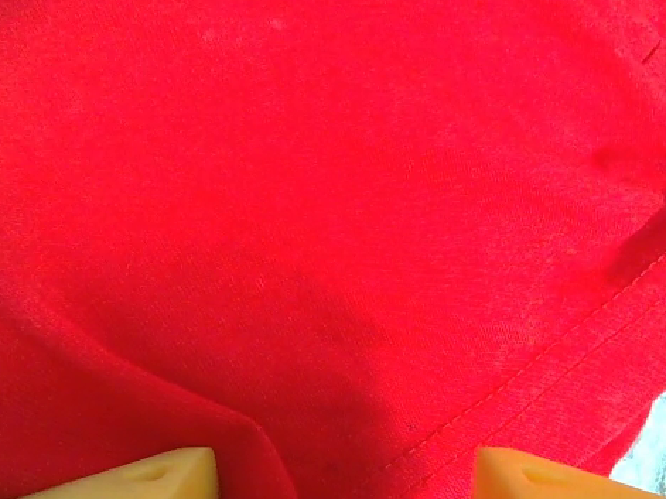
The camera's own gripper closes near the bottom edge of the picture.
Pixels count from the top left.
Question: How far is the red cloth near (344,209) from the tool's pointing line, up or down, in the wrist camera image? I need it in m. Leave out the unit. Count down as positive.
Answer: -0.035

Question: Give the along-axis distance from the fingertip plane to the red cloth. I need it in m. Leave out the unit.
Answer: 0.035

